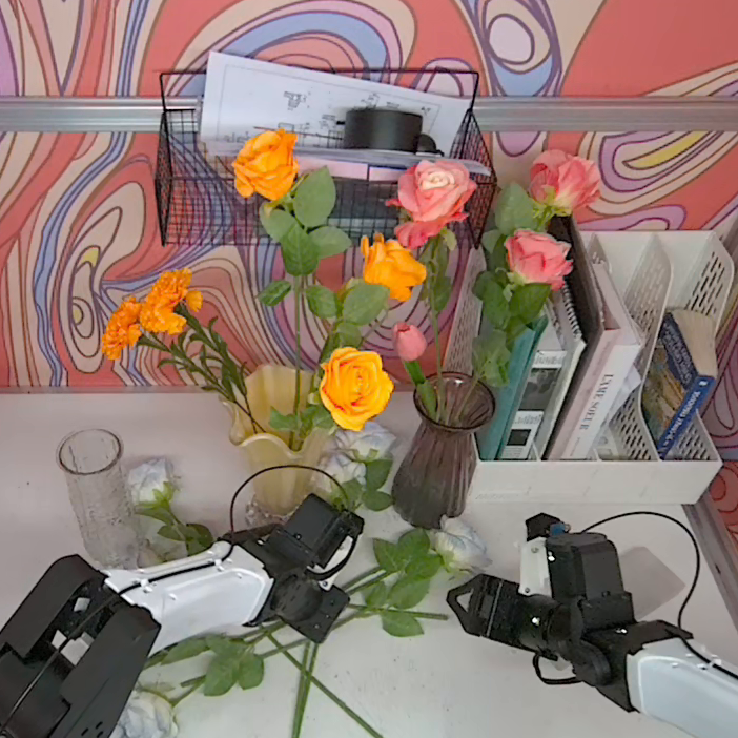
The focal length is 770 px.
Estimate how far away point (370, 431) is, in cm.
110.8
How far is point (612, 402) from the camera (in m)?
0.97
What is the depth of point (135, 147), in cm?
97.1
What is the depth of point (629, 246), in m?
1.05
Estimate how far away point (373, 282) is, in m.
0.80
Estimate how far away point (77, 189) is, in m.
1.01
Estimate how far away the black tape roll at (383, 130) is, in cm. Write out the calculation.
Edge pixels: (342, 130), (424, 130)
True size: about 8.9 cm
Size in pixels = 424 - 342 = 82 px
Depth = focal length * true size / size in pixels = 770 * 8.9 / 82 = 83.6 cm
